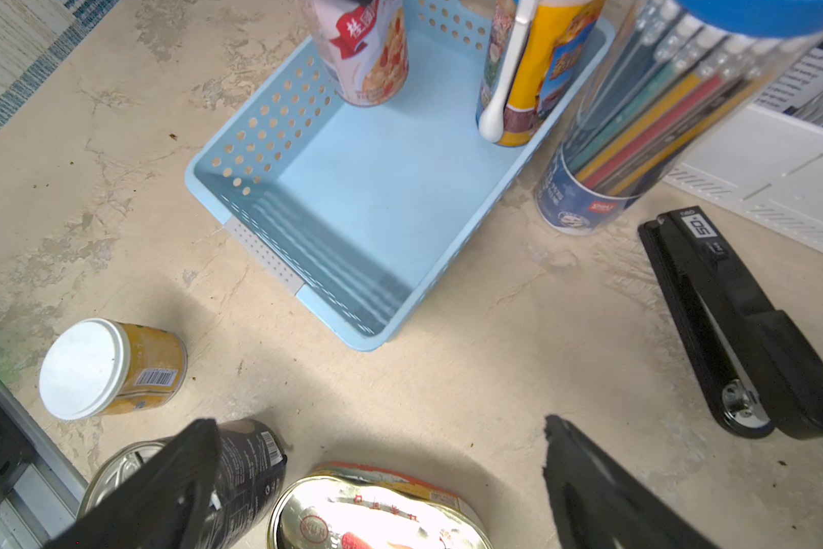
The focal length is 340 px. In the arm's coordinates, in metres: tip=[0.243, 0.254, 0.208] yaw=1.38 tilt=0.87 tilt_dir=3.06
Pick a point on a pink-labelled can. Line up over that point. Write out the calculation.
Pink-labelled can: pixel (360, 34)
Spot straight below the gripper: (412, 419)
Gap right in the image ≈ -0.019 m
Gap up in the image ≈ 0.197 m
Image right, in the arm's axes = (cos(yaw), sin(yaw)) = (cos(1.38), sin(1.38)) = (0.190, 0.982)
Image up, in the arm's axes = (-sin(yaw), cos(yaw)) = (-0.982, 0.190)
Move = gap right × image right + gap up × image up = -0.019 × (0.190, 0.982) + 0.197 × (-0.982, 0.190) = (-0.197, 0.019) m
Target = tip + move = (0.243, 0.254) + (-0.197, 0.019) = (0.046, 0.273) m
Distance to move = √((-0.197)² + 0.019²) = 0.198 m
Lined up before the move (within 0.02 m)? 0.198 ≥ 0.02, so no
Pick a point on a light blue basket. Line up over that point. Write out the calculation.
Light blue basket: pixel (363, 191)
Spot straight below the gripper: (412, 419)
Gap right in the image ≈ -0.044 m
Gap up in the image ≈ 0.193 m
Image right, in the arm's axes = (cos(yaw), sin(yaw)) = (cos(1.38), sin(1.38)) = (0.190, 0.982)
Image up, in the arm's axes = (-sin(yaw), cos(yaw)) = (-0.982, 0.190)
Move = gap right × image right + gap up × image up = -0.044 × (0.190, 0.982) + 0.193 × (-0.982, 0.190) = (-0.198, -0.007) m
Target = tip + move = (0.243, 0.254) + (-0.198, -0.007) = (0.045, 0.247) m
Distance to move = √((-0.198)² + (-0.007)²) = 0.198 m
Lined up before the move (within 0.02 m)? 0.198 ≥ 0.02, so no
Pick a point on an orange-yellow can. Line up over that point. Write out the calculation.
Orange-yellow can: pixel (112, 369)
Spot straight below the gripper: (412, 419)
Gap right in the image ≈ -0.213 m
Gap up in the image ≈ 0.028 m
Image right, in the arm's axes = (cos(yaw), sin(yaw)) = (cos(1.38), sin(1.38)) = (0.190, 0.982)
Image up, in the arm's axes = (-sin(yaw), cos(yaw)) = (-0.982, 0.190)
Move = gap right × image right + gap up × image up = -0.213 × (0.190, 0.982) + 0.028 × (-0.982, 0.190) = (-0.068, -0.204) m
Target = tip + move = (0.243, 0.254) + (-0.068, -0.204) = (0.175, 0.050) m
Distance to move = √((-0.068)² + (-0.204)²) = 0.215 m
Lined up before the move (within 0.02 m)? 0.215 ≥ 0.02, so no
